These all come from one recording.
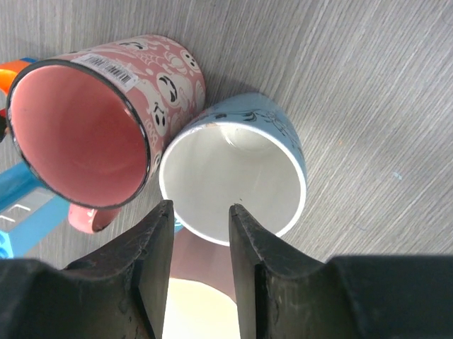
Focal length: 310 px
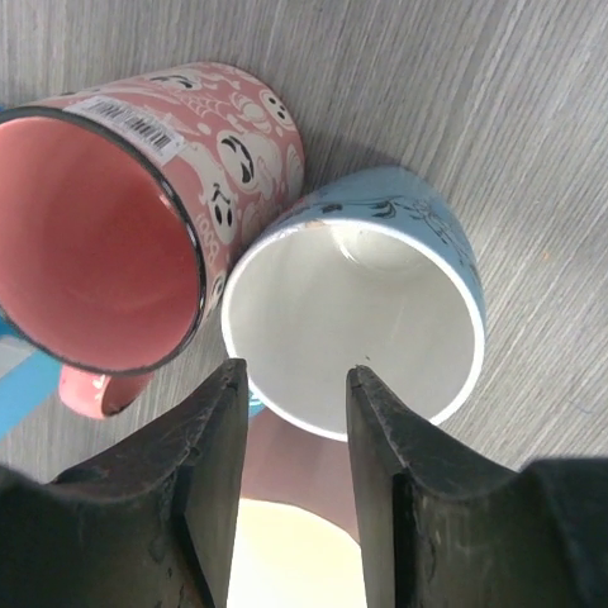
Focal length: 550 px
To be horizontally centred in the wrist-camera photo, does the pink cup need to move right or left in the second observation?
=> Right
